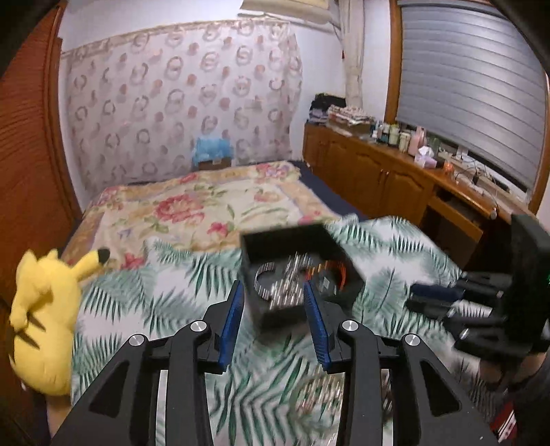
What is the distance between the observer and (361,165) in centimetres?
149.9

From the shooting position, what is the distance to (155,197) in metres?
1.068

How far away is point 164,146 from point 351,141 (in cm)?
165.1

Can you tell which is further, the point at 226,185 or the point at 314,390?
the point at 226,185

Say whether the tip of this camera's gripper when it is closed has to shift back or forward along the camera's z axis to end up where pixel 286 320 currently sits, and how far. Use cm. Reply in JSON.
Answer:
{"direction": "forward", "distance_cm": 9.5}

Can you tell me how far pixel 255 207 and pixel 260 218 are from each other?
10.1cm

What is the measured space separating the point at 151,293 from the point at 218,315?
0.233 metres

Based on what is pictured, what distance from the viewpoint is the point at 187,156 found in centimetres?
180.5

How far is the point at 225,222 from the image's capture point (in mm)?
897

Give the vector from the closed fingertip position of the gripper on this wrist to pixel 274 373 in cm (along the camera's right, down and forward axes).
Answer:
(-0.1, 11.7, 6.2)

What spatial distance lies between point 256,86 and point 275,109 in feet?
1.008

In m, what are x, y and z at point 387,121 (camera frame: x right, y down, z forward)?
(1.034, -1.024, 1.539)

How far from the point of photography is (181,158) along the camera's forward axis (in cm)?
179.3

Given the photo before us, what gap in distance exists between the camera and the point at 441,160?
1124 mm

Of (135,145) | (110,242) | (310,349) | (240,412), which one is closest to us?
(240,412)

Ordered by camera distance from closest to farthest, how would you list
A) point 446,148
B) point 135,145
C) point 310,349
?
point 310,349
point 446,148
point 135,145

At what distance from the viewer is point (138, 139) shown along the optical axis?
4.880 ft

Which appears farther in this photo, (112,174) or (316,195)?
(112,174)

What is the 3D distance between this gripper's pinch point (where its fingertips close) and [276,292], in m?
0.134

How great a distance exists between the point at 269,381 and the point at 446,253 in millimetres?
1624

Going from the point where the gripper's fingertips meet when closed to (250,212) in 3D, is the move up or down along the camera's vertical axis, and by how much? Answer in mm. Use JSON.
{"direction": "up", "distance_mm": 132}

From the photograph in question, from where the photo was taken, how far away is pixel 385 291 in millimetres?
284

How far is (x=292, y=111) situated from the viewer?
190.6 cm

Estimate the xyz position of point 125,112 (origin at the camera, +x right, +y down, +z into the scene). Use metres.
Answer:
(-1.316, -1.070, 1.290)

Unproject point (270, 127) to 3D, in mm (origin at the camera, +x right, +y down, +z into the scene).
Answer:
(-42, -1052, 1909)

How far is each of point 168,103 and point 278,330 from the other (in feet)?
6.518

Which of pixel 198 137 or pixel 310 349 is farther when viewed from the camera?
pixel 198 137
